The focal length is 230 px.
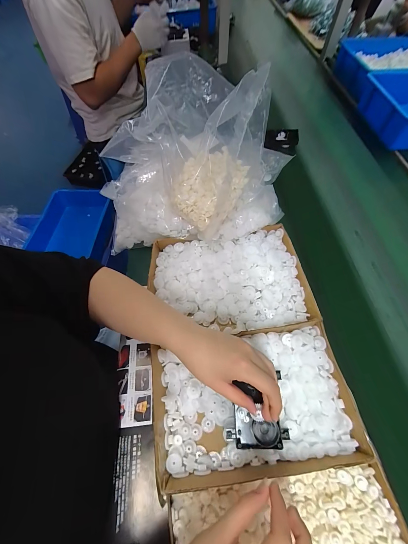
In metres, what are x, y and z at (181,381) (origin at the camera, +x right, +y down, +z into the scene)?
(-0.035, 0.169, 0.358)

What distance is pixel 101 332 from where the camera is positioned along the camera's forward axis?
1.780ft

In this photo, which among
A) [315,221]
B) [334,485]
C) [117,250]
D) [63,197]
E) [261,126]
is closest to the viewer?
[334,485]

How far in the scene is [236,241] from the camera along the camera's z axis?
1.453ft

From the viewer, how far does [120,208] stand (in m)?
0.443

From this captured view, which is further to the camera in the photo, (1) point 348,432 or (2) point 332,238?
(2) point 332,238

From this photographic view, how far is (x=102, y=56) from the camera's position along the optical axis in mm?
659

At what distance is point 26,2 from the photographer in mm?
527

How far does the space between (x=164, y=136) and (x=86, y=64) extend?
485 millimetres

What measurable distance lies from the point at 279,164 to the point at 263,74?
18.5 cm

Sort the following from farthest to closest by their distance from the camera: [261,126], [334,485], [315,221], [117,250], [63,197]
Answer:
[63,197], [315,221], [117,250], [261,126], [334,485]

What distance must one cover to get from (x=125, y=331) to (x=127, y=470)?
0.186 metres

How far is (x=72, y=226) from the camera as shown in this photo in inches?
41.56

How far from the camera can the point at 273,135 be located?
657 millimetres

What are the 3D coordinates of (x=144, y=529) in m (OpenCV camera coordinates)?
(-0.075, 0.324, 0.291)

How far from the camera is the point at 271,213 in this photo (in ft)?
1.437

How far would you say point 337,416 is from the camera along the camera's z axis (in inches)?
12.22

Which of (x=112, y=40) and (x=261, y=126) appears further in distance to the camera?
(x=112, y=40)

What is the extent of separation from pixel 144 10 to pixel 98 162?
82.9 centimetres

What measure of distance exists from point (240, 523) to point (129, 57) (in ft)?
3.360

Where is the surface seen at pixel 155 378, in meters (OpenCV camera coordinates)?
(-0.074, 0.161, 0.351)

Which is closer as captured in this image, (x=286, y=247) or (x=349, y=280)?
(x=286, y=247)

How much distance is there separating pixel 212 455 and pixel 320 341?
0.227 meters
